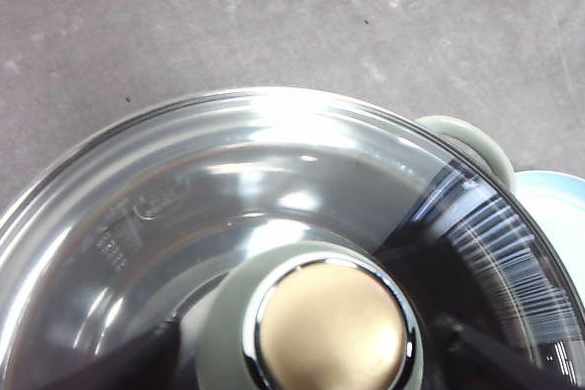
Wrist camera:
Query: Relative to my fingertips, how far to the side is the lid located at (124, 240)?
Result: Left 7.7 centimeters.
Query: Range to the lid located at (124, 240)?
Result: 19.2 centimeters.
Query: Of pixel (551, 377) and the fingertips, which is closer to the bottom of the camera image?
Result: Pixel (551, 377).
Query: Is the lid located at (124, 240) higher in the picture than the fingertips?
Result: Yes.
